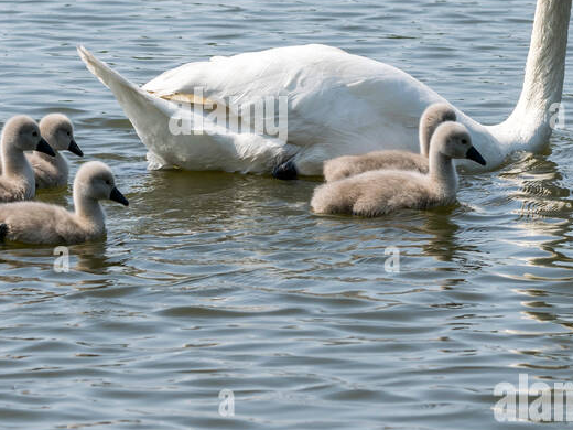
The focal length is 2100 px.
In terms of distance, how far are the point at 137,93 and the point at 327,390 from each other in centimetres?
312

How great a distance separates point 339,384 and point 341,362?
28 cm

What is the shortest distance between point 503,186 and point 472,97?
1.91 metres

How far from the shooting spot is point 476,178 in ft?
39.6

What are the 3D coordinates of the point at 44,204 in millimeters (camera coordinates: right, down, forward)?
(-1209, -52, 10487)

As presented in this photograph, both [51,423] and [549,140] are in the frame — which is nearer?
[51,423]

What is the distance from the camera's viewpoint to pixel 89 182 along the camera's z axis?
1031 centimetres

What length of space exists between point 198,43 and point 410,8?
2.08m

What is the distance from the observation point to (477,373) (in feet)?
29.1

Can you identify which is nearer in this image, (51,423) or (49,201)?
(51,423)

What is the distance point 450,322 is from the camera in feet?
31.2

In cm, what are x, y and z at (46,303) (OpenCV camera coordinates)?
(-110, 41, 963)

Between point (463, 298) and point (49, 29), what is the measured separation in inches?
246

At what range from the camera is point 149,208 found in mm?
11314

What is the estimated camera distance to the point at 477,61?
1464 centimetres

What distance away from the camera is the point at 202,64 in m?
11.7

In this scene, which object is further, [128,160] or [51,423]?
[128,160]

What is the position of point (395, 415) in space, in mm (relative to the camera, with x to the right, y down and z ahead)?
(430, 792, 8371)

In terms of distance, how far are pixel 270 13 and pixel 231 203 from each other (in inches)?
180

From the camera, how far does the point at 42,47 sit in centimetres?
1476

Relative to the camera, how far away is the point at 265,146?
11.7 meters
